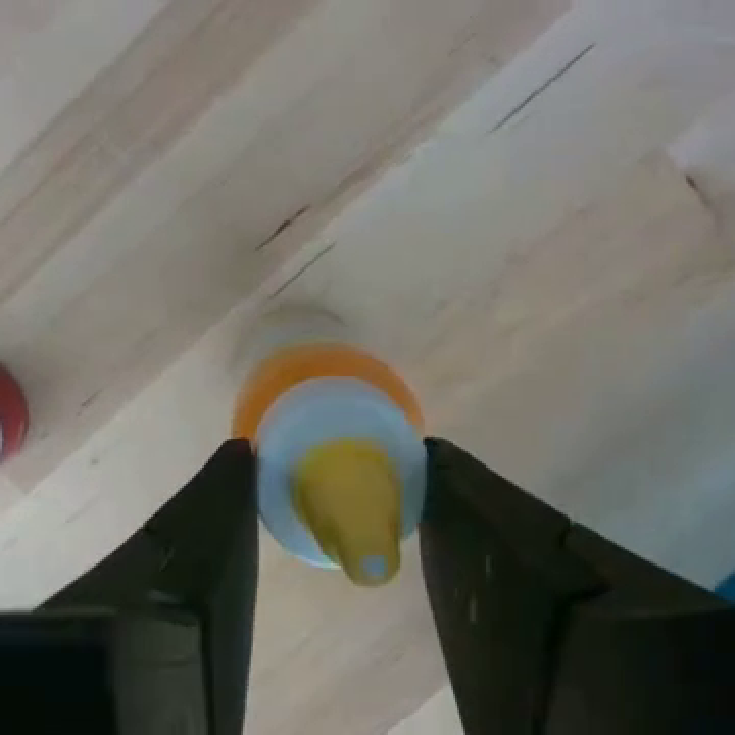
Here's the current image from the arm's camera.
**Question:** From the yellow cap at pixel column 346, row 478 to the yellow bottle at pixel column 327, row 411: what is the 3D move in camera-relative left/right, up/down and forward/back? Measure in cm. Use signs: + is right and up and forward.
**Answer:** (-0.2, +0.9, +0.7)

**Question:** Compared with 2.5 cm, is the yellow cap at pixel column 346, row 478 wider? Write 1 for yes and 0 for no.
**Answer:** 0

